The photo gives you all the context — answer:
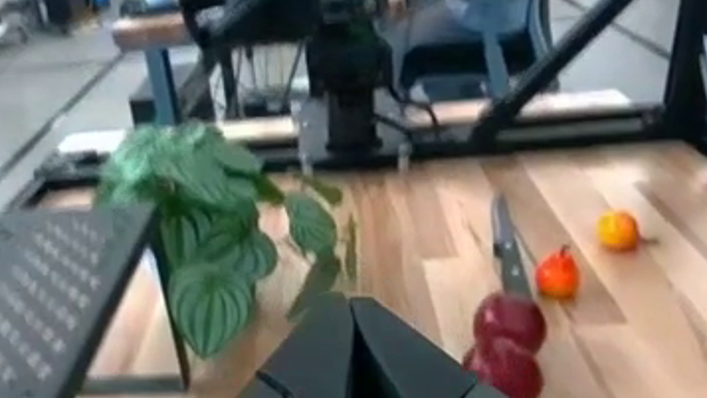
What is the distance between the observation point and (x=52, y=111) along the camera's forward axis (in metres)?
3.993

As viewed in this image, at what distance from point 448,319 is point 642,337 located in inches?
5.19

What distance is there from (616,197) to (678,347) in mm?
226

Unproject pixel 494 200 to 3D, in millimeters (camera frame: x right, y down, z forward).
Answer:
(137, 3, 650)

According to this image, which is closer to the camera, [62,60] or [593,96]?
[593,96]

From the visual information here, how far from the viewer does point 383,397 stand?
0.261ft

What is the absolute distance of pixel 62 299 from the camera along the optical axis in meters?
0.296

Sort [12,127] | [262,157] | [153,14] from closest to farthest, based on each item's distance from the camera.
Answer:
[262,157] → [153,14] → [12,127]

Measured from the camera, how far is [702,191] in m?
0.646

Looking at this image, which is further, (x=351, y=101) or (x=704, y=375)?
(x=351, y=101)

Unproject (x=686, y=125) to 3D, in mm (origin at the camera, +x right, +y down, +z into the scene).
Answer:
(364, -80, 746)

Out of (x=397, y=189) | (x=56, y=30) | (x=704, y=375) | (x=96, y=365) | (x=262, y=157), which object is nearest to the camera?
(x=704, y=375)

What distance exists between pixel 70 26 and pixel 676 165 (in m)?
5.899

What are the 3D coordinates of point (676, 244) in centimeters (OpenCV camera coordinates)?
(26.8, 3.9, 56.2)

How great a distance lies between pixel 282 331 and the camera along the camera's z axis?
48.9cm

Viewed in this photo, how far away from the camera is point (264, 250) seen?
46.0 centimetres

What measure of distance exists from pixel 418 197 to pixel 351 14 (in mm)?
229

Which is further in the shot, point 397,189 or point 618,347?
point 397,189

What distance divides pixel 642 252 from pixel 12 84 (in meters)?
5.059

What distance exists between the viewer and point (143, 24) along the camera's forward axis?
1814 mm

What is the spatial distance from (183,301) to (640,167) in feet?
1.686

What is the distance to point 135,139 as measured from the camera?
0.479 m

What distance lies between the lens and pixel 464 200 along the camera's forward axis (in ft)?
2.165
